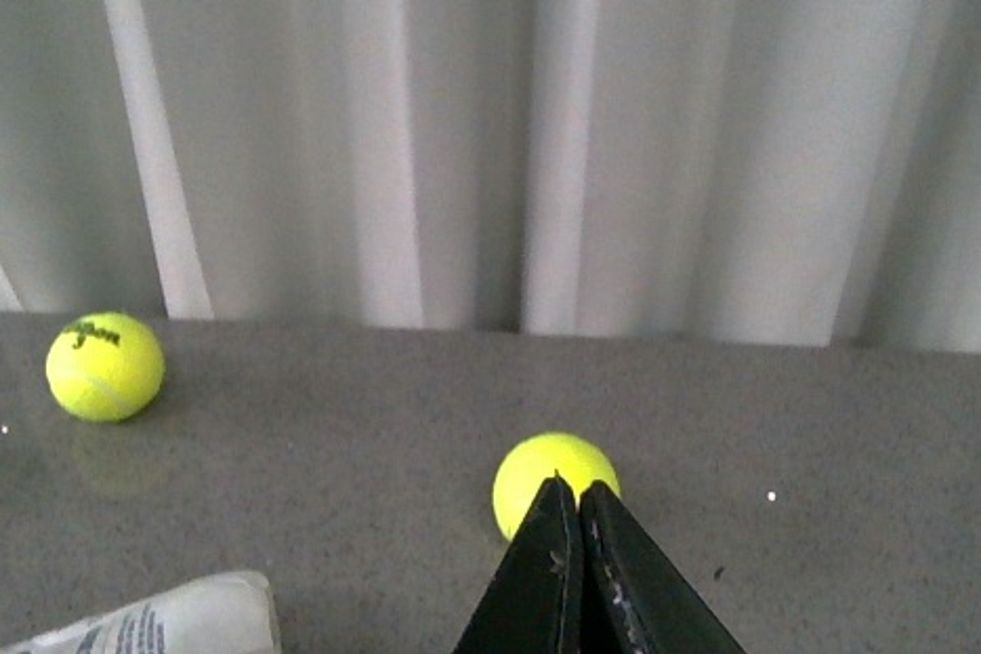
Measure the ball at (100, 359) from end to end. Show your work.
Physical size ≈ 6.7 cm
Opposite edges: (80, 318), (128, 414)
Size in the image = sqrt((128 - 80)^2 + (414 - 318)^2) = 107 px
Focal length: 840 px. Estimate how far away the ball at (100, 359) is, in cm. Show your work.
Distance = focal length * physical size / size in the image = 840 * 6.7 / 107 = 52.6 cm
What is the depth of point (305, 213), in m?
0.643
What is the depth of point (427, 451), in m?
0.533
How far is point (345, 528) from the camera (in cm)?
47.2
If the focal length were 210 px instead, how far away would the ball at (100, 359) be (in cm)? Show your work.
Distance = focal length * physical size / size in the image = 210 * 6.7 / 107 = 13.1 cm
